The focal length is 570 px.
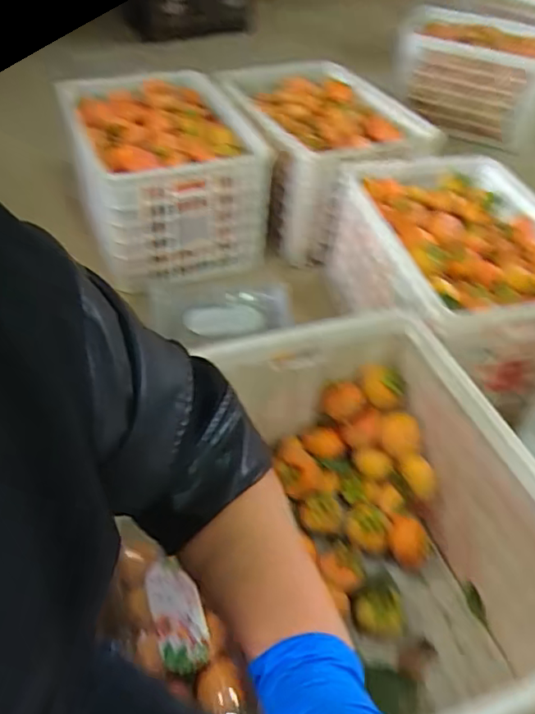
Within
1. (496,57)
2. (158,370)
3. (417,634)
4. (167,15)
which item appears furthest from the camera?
(167,15)

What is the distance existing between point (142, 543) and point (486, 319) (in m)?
0.585

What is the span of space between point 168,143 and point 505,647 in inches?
40.33

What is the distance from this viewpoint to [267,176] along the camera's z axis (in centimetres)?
119.5

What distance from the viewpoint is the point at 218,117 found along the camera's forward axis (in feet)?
3.959

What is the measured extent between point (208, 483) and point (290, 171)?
2.990 feet

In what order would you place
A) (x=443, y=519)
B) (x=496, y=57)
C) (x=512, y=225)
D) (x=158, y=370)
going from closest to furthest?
(x=158, y=370) < (x=443, y=519) < (x=512, y=225) < (x=496, y=57)

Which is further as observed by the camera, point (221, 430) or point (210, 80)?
point (210, 80)

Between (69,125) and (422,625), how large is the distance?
3.405ft

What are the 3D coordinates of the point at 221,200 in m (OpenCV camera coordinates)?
(-0.092, -0.309, 1.122)

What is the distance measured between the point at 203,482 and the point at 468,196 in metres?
0.973

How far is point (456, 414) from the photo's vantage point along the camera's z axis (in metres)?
0.725

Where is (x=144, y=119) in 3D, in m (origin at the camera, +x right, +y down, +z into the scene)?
(-0.257, -0.494, 1.181)

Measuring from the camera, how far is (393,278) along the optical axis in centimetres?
97.5

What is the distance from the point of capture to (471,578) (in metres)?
0.777

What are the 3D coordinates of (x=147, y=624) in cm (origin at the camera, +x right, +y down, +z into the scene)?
(-14.7, 32.8, 69.6)

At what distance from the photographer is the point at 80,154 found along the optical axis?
41.60 inches

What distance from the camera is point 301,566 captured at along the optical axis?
13.03 inches

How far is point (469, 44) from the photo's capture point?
1529 millimetres

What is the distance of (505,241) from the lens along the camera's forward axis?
1.069 metres

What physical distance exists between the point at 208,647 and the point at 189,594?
0.065 metres

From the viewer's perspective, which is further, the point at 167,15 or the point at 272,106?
the point at 167,15

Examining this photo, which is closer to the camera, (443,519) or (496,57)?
(443,519)
